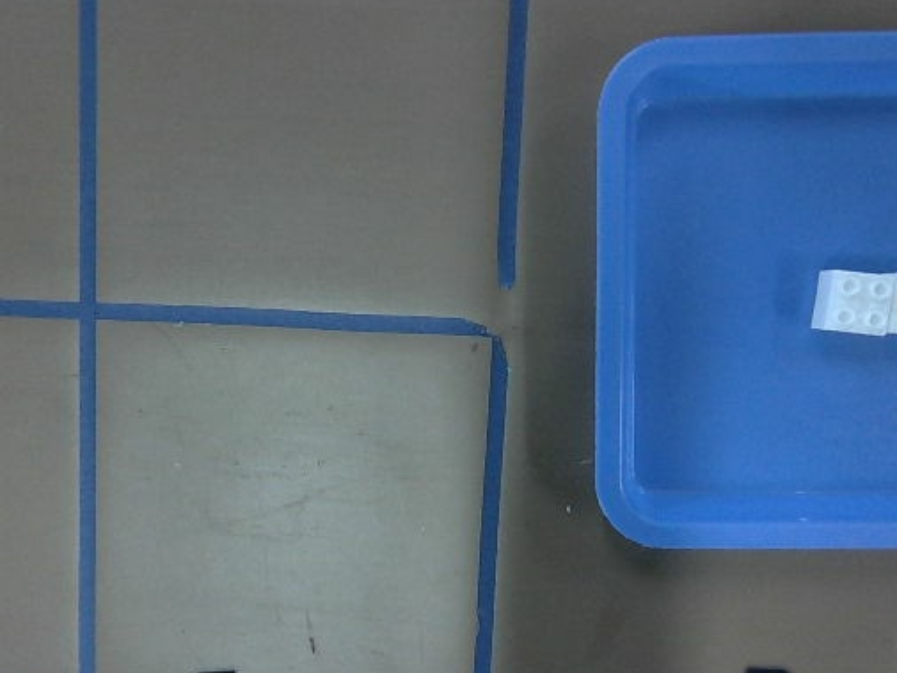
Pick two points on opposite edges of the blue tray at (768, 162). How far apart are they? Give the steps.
Real size ≈ 26.4 cm
Edges: (795, 36), (795, 547)
Size in pixels = 547 − 36 = 511 px
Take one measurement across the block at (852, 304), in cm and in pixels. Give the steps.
Real size ≈ 3.2 cm
Edges: (849, 333), (856, 273)
Size in pixels = √((856 − 849)² + (333 − 273)²) = 60 px
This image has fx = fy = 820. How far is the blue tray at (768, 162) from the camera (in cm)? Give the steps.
Distance from the camera = focal length × real size ÷ size in pixels = 820 × 26.4 ÷ 511 = 42.4 cm
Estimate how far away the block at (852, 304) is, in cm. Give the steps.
Distance from the camera = focal length × real size ÷ size in pixels = 820 × 3.2 ÷ 60 = 43.7 cm
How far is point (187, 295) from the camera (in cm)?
47.8
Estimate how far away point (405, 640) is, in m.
0.49
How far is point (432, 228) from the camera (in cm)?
46.6
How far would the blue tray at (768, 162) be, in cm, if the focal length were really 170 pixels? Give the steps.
Distance from the camera = focal length × real size ÷ size in pixels = 170 × 26.4 ÷ 511 = 8.8 cm
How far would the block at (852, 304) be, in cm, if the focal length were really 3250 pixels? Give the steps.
Distance from the camera = focal length × real size ÷ size in pixels = 3250 × 3.2 ÷ 60 = 173.3 cm
